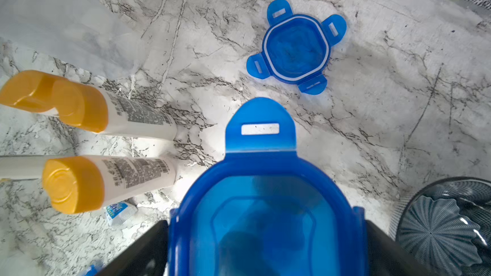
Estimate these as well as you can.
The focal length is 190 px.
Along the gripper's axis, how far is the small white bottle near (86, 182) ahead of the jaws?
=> 3.7 cm
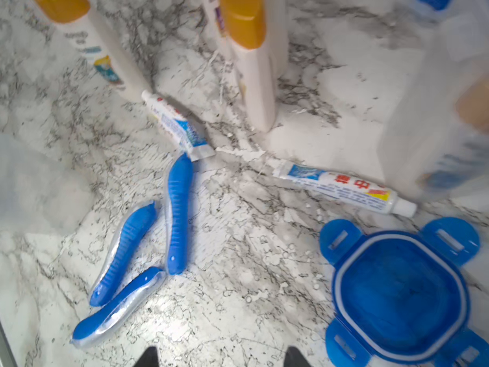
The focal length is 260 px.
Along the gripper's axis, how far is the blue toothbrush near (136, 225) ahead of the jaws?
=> 15.9 cm
